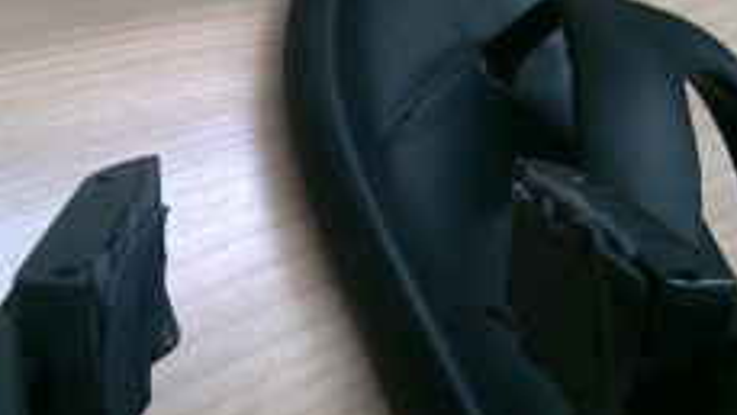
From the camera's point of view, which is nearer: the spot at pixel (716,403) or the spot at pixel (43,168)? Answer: the spot at pixel (716,403)
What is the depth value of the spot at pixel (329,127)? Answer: 6.7 inches
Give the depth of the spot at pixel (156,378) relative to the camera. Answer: 5.8 inches
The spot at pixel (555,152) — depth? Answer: 8.2 inches
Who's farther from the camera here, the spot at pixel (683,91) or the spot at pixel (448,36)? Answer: the spot at pixel (448,36)
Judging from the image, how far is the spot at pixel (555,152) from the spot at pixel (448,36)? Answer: 1.8 inches
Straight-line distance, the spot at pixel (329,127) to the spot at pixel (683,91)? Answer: 3.2 inches
